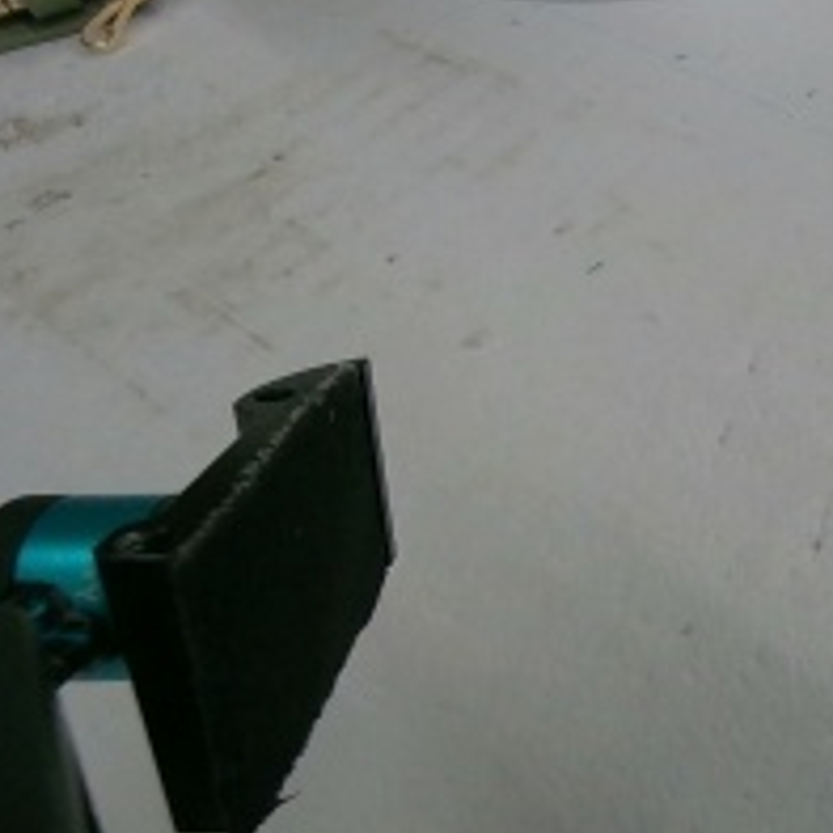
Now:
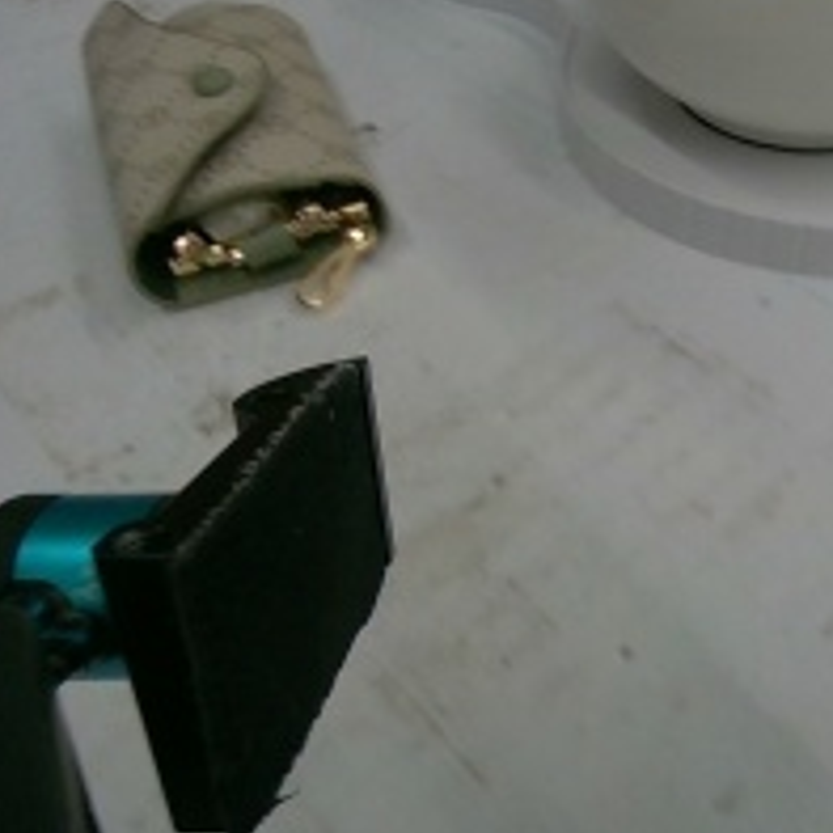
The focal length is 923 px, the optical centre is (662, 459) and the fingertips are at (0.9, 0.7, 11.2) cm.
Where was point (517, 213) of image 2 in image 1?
out of view
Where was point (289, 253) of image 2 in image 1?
[71, 6]
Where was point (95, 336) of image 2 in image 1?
out of view
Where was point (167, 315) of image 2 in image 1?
out of view
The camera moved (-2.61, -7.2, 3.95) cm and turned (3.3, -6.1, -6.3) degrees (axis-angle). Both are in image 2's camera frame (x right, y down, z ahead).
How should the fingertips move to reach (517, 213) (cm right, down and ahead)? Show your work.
In image 1: out of view, so can't triangulate
Depth ≈ 25.2 cm
Right of the camera = (x - centre x) * depth / focal length = (517 - 662) * 25.2 / 923 = -4.0 cm
Down from the camera = (y - centre y) * depth / focal length = (213 - 459) * 25.2 / 923 = -6.7 cm
From the fingertips = (right, down, depth) - fingertips = (-4.0, -6.7, 25.2) - (0.9, 0.7, 11.2) = (-4.9, -7.4, 14.0) cm
If I closed now, would that point be between the fingertips? no
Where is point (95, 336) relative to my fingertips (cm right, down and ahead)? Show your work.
In image 1: out of view, so can't triangulate
Depth ≈ 21.8 cm
Right of the camera = (x - centre x) * depth / focal length = (95 - 662) * 21.8 / 923 = -13.4 cm
Down from the camera = (y - centre y) * depth / focal length = (336 - 459) * 21.8 / 923 = -2.9 cm
From the fingertips = (right, down, depth) - fingertips = (-13.4, -2.9, 21.8) - (0.9, 0.7, 11.2) = (-14.3, -3.6, 10.6) cm
If I closed now, would that point be between the fingertips? no
